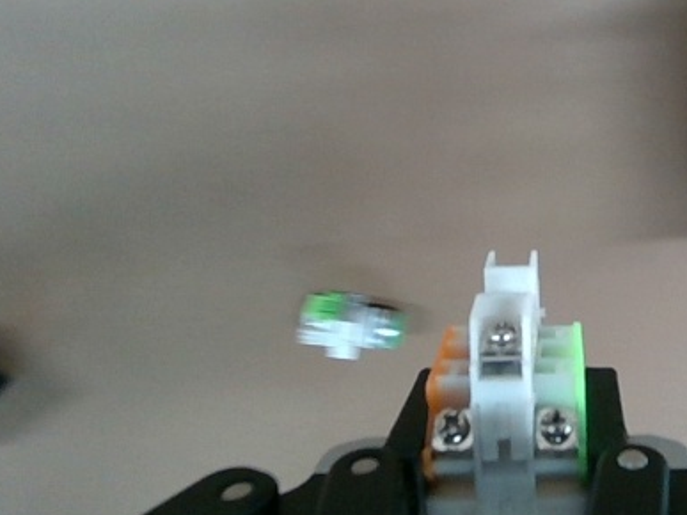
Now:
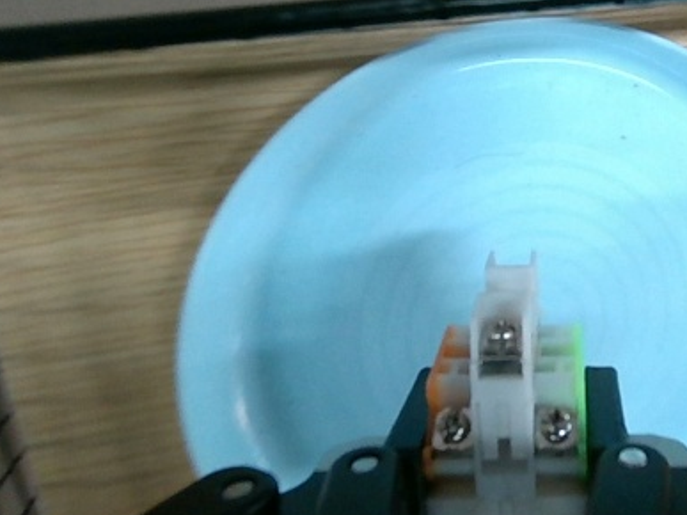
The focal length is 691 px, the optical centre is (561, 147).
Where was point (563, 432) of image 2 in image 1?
moved
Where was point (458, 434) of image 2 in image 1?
moved
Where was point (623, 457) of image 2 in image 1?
on the gripper
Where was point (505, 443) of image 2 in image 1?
moved
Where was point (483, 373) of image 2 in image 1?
moved
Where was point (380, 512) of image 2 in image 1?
on the gripper
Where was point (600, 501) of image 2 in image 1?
on the gripper
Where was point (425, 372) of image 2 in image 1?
on the gripper
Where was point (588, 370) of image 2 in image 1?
on the gripper
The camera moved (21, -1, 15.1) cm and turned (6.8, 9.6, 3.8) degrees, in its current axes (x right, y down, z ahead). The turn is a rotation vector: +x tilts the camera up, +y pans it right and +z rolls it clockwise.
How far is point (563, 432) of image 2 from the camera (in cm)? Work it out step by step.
Match in image 1: it moved, so can't triangulate
Depth by eye ≈ 12.3 cm
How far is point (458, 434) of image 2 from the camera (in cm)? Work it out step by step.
Match in image 1: it moved, so can't triangulate
Depth by eye ≈ 12.2 cm
